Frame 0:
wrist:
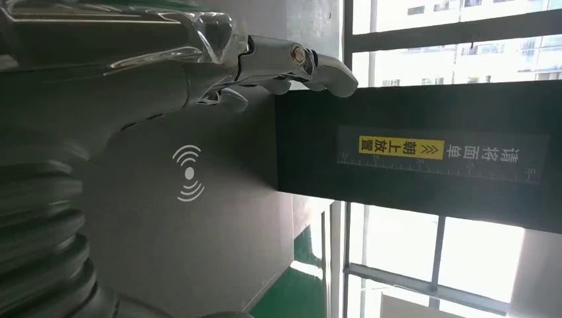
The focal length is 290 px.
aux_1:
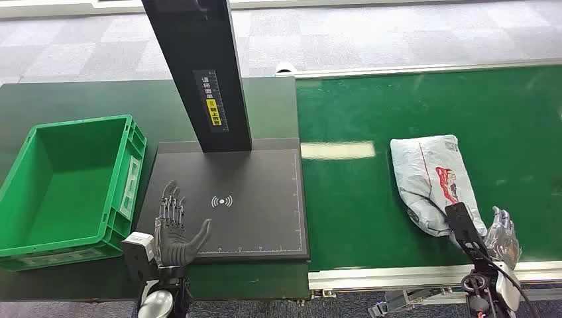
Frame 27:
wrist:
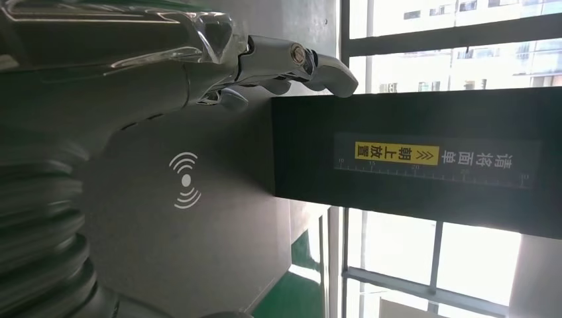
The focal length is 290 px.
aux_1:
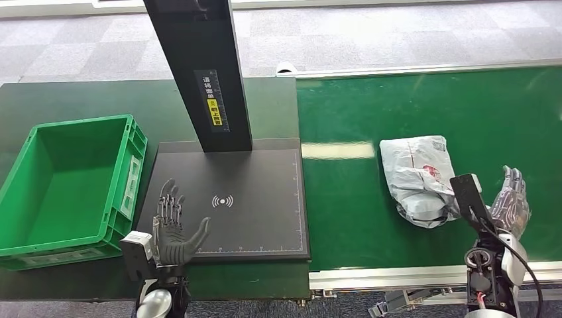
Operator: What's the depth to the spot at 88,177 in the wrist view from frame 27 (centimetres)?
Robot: about 20.0 cm
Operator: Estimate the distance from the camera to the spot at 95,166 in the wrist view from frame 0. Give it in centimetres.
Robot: about 20.1 cm
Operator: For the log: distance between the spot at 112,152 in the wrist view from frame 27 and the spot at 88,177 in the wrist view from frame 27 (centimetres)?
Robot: about 2.6 cm
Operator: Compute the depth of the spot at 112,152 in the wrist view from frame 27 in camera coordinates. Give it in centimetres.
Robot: about 21.5 cm
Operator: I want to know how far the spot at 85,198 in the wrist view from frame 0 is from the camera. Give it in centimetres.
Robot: about 19.5 cm
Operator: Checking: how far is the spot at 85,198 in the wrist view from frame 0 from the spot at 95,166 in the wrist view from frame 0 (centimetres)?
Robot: about 2.3 cm
